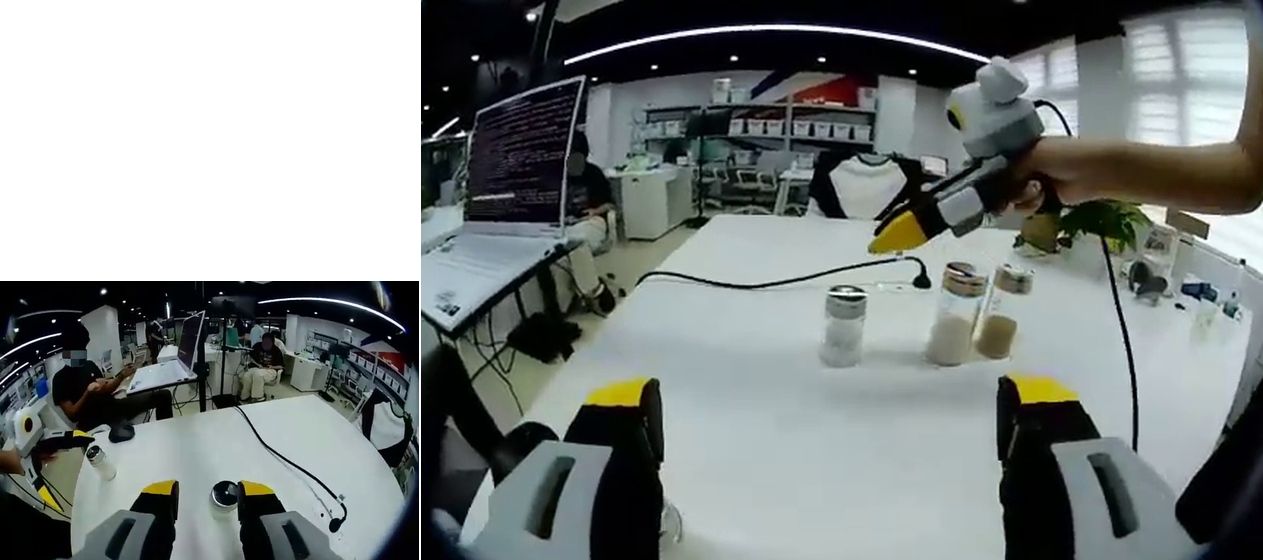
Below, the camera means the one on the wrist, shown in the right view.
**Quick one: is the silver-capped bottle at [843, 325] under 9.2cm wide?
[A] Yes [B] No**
A

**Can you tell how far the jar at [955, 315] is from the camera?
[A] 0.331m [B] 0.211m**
A

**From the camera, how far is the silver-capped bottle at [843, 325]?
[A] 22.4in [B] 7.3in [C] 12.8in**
C

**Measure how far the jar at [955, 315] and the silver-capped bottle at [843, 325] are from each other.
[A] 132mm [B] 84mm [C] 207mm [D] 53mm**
A

